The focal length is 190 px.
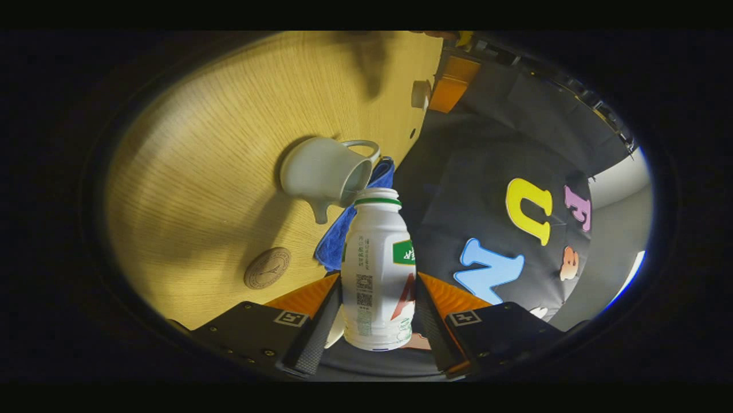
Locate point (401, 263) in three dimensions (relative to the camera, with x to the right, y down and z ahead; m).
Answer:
(0.027, 0.030, 0.125)

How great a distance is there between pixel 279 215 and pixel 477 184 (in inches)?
31.56

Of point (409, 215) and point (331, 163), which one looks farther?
point (409, 215)

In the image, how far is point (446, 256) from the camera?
57.0cm

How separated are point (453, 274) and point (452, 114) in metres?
0.83

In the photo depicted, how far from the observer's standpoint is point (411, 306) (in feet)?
0.42

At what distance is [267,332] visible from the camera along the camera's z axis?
0.06m

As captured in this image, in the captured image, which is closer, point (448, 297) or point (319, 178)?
point (448, 297)

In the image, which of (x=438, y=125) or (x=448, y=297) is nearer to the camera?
(x=448, y=297)

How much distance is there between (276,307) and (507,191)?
3.006ft

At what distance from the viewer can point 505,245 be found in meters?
0.55

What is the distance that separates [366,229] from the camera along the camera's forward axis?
0.13 meters

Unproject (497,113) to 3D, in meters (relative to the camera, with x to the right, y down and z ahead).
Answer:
(0.703, -0.648, 0.615)

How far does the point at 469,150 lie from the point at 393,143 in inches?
20.02

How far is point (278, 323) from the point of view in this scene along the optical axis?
0.07 meters

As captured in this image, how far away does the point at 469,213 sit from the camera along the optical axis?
0.65 metres

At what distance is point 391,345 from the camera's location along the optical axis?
4.52 inches
